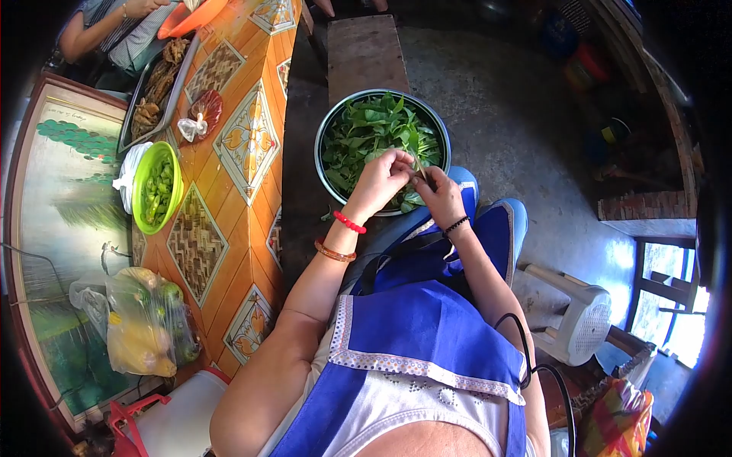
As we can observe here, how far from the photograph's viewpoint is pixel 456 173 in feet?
1.631

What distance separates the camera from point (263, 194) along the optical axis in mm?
376

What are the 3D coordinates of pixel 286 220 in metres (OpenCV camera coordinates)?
(-0.344, -0.064, 1.078)

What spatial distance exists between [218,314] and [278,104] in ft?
1.379

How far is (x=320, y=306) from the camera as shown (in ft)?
1.119

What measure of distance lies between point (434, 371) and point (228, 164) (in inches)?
15.94

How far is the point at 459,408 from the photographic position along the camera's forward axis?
6.06 inches

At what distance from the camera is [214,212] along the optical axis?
0.344 metres

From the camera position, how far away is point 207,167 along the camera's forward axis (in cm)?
34.4

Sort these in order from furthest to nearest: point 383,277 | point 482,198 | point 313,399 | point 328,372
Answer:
1. point 482,198
2. point 383,277
3. point 328,372
4. point 313,399

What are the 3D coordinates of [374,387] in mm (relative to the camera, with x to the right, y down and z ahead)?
(13, 129, 165)

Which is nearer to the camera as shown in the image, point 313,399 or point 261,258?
point 313,399

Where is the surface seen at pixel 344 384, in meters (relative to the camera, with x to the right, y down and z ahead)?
(-0.012, 0.121, 0.159)

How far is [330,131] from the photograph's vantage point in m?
0.507

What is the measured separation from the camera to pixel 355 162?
472mm

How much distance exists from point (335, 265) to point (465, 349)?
0.229m

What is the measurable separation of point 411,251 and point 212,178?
15.26 inches

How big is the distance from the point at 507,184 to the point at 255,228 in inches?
41.67

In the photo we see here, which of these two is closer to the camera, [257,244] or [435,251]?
[257,244]

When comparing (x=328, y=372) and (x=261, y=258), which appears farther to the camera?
(x=261, y=258)

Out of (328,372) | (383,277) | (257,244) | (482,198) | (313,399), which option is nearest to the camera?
(313,399)

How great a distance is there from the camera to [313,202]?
1.077 m

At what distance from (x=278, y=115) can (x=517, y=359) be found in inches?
21.87
